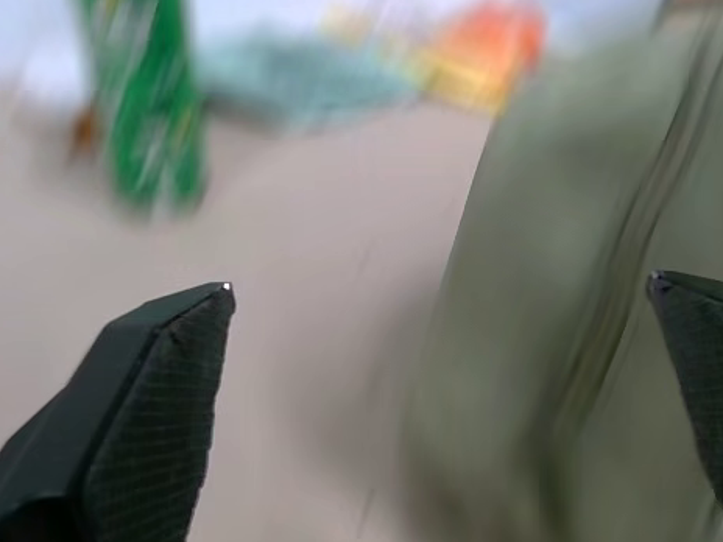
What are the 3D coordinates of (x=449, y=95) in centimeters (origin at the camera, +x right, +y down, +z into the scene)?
(7.6, -15.2, 52.7)

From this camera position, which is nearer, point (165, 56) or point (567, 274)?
point (567, 274)

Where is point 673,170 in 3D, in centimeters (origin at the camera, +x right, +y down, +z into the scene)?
(7.0, -2.3, 13.3)

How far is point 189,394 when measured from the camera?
8.4cm

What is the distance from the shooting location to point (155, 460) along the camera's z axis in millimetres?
72

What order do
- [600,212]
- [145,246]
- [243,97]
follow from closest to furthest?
[600,212] < [145,246] < [243,97]

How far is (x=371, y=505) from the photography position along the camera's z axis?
0.652 feet

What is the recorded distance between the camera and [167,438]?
0.076 meters

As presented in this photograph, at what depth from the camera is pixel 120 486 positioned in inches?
2.55

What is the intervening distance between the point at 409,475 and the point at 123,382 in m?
0.156

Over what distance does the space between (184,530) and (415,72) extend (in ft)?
1.663

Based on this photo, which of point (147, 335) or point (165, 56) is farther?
point (165, 56)

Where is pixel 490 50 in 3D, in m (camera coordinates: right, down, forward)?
(0.116, -0.200, 0.550)

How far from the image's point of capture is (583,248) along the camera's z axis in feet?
0.475

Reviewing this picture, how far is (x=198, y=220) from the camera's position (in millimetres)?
337

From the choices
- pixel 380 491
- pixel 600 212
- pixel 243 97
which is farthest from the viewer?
pixel 243 97

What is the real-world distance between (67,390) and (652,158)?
125mm

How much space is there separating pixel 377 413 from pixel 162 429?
0.163 metres

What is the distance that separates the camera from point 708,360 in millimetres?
85

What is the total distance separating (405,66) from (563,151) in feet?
1.338

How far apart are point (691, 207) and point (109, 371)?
120 mm

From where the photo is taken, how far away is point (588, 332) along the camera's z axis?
0.468 feet
